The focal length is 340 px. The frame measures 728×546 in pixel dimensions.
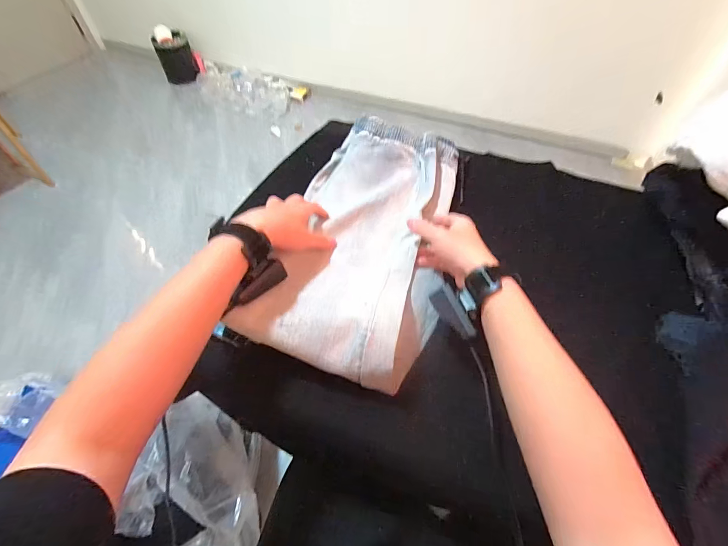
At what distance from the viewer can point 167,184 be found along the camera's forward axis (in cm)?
181.9

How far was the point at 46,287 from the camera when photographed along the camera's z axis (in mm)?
1407

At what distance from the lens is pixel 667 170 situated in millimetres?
555

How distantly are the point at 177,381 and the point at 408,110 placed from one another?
2277mm

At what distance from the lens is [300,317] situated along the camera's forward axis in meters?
0.398

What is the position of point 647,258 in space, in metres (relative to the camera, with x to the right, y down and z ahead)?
(0.482, -0.026, 0.582)

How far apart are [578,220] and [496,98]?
1.828 meters

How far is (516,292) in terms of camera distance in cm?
36.2

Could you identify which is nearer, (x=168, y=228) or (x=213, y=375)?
(x=213, y=375)

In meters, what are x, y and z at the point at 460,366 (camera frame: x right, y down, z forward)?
(0.123, 0.120, 0.436)

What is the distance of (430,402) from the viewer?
43.8 cm

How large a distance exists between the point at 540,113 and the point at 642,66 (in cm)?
47.2

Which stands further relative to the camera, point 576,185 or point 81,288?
point 81,288

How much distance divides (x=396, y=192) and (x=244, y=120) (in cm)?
195.5

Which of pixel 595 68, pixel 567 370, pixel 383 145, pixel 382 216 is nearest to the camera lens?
pixel 567 370

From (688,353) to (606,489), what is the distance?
288 mm

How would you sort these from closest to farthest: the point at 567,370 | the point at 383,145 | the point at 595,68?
the point at 567,370, the point at 383,145, the point at 595,68

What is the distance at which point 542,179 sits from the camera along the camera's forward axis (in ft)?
2.265

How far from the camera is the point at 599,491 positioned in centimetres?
26.2

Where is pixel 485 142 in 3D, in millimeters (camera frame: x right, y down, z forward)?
(792, -852, 2226)

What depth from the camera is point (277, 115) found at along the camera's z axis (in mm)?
2170

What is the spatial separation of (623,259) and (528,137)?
1.752 meters

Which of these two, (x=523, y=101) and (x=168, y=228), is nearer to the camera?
(x=168, y=228)
